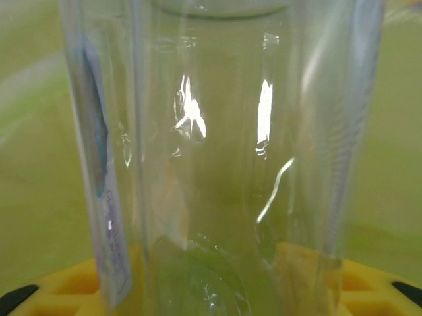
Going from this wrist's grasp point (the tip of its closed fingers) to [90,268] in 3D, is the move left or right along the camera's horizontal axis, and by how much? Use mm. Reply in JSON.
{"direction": "left", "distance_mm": 34}

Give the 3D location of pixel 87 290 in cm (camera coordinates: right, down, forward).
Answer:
(-3.2, 3.5, 6.9)

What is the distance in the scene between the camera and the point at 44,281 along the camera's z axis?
65 mm

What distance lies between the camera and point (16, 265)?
0.164 meters

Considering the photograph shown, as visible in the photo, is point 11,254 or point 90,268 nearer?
point 90,268

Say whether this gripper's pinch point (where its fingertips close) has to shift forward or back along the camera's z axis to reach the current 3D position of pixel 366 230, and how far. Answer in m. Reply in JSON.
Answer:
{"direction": "forward", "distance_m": 0.077}

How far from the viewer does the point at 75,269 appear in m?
0.070

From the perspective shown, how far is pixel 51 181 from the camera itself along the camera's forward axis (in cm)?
18.7

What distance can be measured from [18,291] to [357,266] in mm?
86

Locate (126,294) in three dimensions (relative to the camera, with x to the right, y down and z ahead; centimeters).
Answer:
(-1.9, 3.2, 6.1)

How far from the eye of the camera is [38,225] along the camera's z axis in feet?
0.578

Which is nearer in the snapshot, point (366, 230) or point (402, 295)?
point (402, 295)

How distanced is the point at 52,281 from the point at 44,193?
0.141 metres

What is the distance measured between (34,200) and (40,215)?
11 millimetres

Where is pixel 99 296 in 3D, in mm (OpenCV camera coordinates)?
(-25, 32, 59)

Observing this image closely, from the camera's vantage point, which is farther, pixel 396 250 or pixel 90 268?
pixel 396 250

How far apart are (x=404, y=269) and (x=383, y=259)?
0.011 m

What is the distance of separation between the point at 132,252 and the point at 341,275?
0.062 m

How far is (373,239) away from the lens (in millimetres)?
165

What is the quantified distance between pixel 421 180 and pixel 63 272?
0.658 ft

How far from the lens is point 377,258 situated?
161 millimetres

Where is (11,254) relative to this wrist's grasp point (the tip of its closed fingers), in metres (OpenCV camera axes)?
(-0.127, 0.026, 0.071)

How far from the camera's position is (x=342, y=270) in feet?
0.232

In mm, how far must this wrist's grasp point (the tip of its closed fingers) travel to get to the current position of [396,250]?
130

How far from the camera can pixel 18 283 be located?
0.535ft
